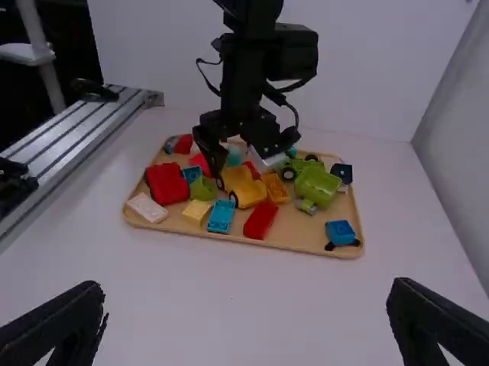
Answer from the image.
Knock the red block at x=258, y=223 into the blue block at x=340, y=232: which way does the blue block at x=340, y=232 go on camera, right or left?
Right

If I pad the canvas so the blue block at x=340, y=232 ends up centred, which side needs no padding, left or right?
Left

